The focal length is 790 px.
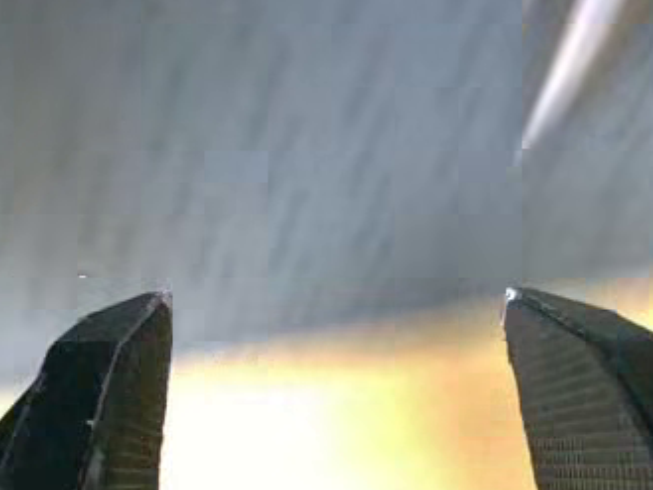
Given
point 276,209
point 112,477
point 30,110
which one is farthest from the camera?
point 276,209

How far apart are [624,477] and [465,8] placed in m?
0.13

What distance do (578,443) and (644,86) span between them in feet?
0.47

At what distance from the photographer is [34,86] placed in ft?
0.56

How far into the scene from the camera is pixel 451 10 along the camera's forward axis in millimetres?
177

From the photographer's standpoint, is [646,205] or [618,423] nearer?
[618,423]

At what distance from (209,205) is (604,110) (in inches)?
4.11

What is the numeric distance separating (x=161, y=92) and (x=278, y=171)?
0.126 feet

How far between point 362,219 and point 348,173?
0.02 metres

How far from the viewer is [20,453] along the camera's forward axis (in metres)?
0.07

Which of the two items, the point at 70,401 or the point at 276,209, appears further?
the point at 276,209

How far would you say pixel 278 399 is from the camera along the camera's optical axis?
262 mm

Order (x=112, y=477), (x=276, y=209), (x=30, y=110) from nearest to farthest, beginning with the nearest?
(x=112, y=477) < (x=30, y=110) < (x=276, y=209)

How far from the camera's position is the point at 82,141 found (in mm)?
184

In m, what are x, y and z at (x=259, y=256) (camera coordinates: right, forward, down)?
(-0.020, 0.223, 0.003)

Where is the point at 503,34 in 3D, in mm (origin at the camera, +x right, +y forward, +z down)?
(40, 184, -49)

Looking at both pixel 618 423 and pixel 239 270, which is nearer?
pixel 618 423

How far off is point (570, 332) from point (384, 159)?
12.4 centimetres

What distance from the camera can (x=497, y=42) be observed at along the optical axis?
185mm

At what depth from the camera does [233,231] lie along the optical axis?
8.43 inches

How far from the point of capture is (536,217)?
229 mm

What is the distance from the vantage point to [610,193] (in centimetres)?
22.7

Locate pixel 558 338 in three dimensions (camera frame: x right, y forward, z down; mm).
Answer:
(25, 88, 10)
